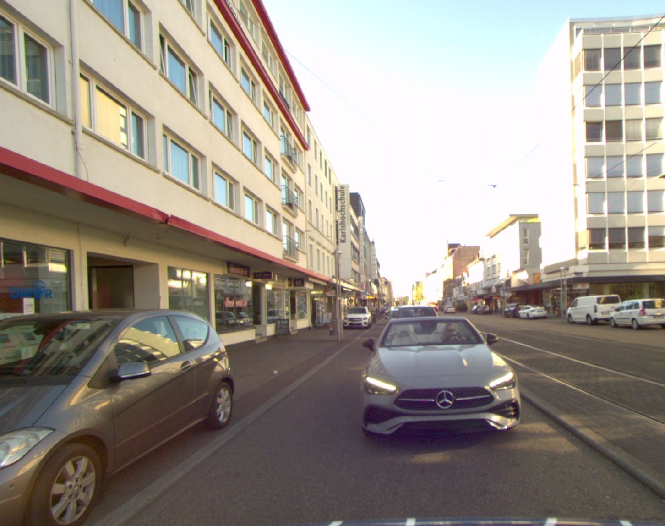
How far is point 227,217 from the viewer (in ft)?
56.2

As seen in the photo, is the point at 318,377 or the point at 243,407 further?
the point at 318,377

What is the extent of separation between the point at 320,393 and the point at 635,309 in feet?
64.5

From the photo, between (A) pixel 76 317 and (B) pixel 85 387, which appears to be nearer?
(B) pixel 85 387

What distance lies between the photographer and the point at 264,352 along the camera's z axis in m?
16.6

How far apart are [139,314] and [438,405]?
10301 mm

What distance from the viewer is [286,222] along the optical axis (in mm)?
26001

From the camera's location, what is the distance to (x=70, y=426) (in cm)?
336

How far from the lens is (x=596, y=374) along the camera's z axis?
792 centimetres

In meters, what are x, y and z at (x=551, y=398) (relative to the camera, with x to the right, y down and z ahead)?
(3.58, 2.19, 6.08)

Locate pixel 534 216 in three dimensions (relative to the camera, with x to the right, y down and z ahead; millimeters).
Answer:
(30364, -7158, 58811)

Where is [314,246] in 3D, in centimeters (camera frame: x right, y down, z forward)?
(-99, -116, 3309)

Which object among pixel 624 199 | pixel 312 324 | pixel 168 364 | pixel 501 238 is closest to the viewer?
pixel 168 364

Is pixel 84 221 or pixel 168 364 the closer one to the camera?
pixel 168 364

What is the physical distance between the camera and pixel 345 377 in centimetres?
1018

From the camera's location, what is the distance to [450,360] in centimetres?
505

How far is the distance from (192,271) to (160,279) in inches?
70.4

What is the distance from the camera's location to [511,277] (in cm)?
6009

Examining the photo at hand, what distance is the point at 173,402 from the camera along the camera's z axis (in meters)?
4.58

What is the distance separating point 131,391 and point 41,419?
0.61m

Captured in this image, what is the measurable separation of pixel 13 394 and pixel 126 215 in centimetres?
533

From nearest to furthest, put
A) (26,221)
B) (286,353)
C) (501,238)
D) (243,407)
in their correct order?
(243,407) → (26,221) → (286,353) → (501,238)

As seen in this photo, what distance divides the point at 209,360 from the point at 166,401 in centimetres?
114
